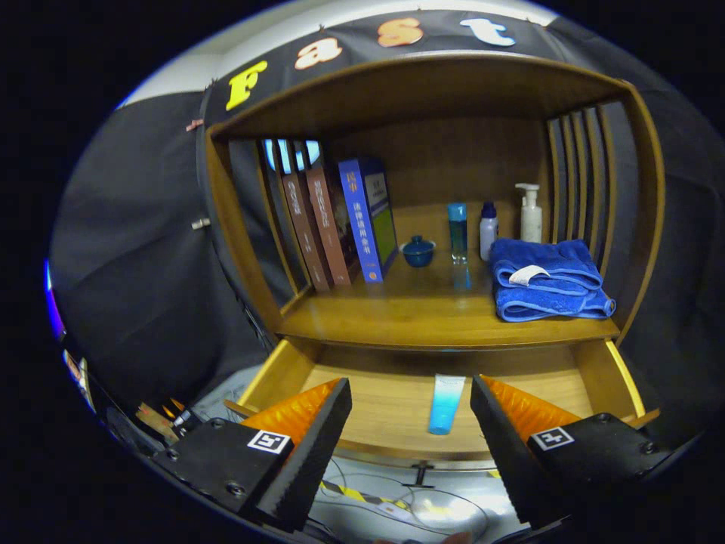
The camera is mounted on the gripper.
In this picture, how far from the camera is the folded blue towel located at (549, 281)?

26.2 cm.

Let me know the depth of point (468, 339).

28.3 cm.

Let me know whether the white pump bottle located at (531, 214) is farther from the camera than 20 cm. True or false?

True.

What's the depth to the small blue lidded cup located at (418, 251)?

49.2 cm.

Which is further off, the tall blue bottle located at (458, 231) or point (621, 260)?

The tall blue bottle located at (458, 231).

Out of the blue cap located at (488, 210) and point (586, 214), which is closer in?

Point (586, 214).

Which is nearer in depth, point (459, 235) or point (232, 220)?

Point (232, 220).

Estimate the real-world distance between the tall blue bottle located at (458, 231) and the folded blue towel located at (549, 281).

23.2 cm.

